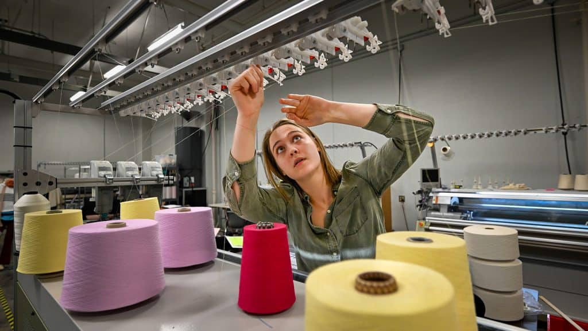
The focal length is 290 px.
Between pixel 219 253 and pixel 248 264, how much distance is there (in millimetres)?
608

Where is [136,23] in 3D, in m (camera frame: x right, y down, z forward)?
(-2.16, -1.95, 3.95)

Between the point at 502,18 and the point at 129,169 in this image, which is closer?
the point at 129,169

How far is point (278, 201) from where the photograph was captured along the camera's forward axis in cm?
106

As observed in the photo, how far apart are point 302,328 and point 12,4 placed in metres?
5.19

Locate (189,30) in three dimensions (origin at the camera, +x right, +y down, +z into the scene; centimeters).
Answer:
(-38, -49, 105)

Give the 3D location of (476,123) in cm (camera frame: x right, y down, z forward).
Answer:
(202, -47, 319)

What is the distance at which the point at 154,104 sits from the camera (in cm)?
158

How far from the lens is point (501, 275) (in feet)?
3.69

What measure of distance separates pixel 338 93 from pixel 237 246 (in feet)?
11.2

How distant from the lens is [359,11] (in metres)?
0.71

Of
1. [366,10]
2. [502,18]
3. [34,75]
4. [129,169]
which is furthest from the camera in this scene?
[34,75]

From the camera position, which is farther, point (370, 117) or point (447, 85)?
point (447, 85)

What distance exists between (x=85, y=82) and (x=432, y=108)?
4.27m

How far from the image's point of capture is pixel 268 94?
4.99 meters

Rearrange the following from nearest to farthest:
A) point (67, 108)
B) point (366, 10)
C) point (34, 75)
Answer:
point (366, 10) < point (67, 108) < point (34, 75)

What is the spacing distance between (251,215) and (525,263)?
250 cm

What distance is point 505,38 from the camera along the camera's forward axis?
117 inches

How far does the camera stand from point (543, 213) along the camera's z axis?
7.20ft

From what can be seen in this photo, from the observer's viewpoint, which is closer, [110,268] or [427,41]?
[110,268]

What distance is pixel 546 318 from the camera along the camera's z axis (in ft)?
3.50

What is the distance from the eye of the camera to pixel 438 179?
2744 millimetres

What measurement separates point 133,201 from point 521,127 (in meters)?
3.46
